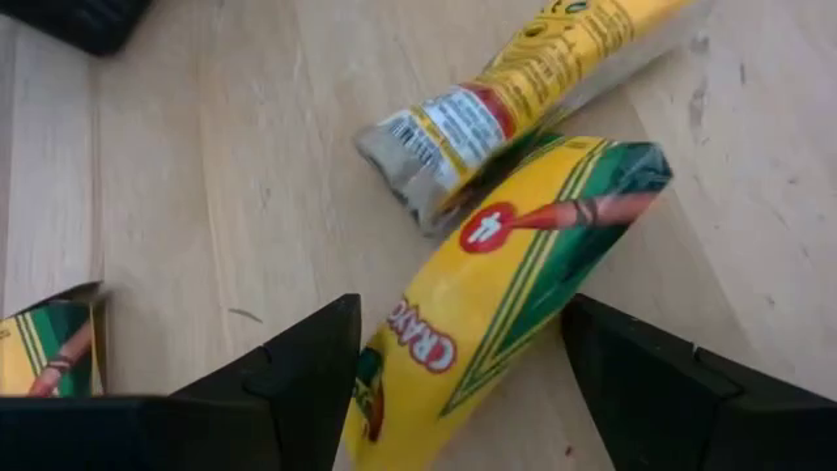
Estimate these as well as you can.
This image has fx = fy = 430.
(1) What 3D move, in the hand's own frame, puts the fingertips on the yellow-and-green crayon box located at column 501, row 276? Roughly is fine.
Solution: 1 cm right, then 2 cm up, then 2 cm back
